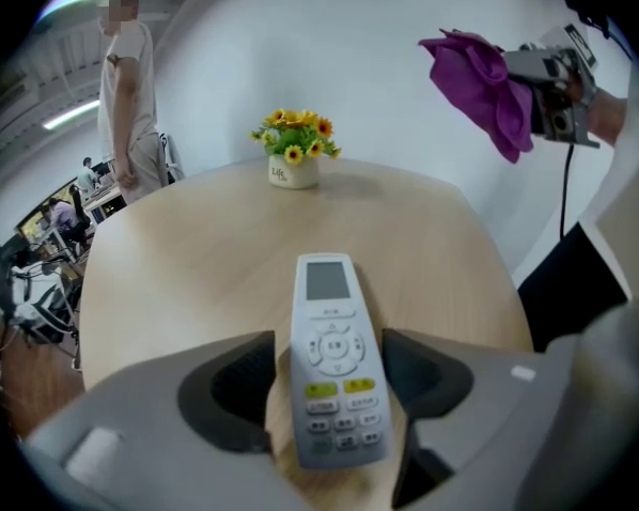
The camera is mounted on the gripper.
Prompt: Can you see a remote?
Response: yes

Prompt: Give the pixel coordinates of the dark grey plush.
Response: I don't see a dark grey plush.

